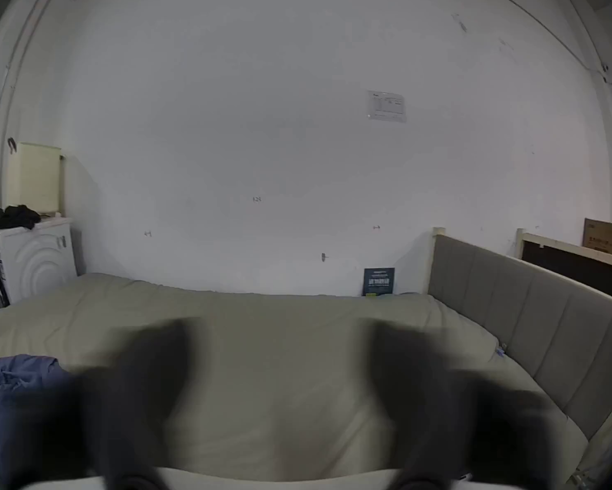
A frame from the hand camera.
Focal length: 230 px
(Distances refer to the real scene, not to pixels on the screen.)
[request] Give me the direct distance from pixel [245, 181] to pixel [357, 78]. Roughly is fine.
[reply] Approx. 827 millimeters
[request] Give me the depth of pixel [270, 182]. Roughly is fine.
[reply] Approx. 1124 millimeters
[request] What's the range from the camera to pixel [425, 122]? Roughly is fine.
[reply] Approx. 1091 millimeters
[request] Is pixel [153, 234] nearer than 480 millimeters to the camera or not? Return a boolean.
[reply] False
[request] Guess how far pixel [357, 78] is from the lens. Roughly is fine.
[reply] Approx. 1030 millimeters
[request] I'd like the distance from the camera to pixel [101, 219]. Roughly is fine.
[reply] Approx. 1105 millimeters
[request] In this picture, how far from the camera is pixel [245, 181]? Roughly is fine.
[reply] Approx. 1115 millimeters
